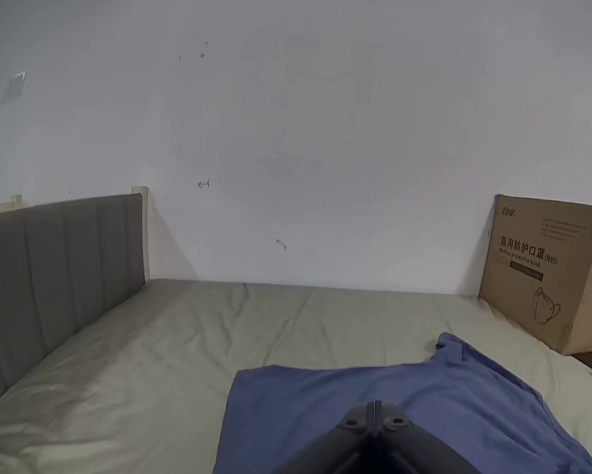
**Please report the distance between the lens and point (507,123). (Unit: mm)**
Roughly 723 mm from the viewpoint.

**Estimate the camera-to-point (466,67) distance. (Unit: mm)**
About 728 mm.

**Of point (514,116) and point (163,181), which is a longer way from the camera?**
Point (163,181).

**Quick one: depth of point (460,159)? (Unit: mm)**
Depth: 775 mm.

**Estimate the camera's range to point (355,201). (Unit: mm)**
It's 860 mm away.

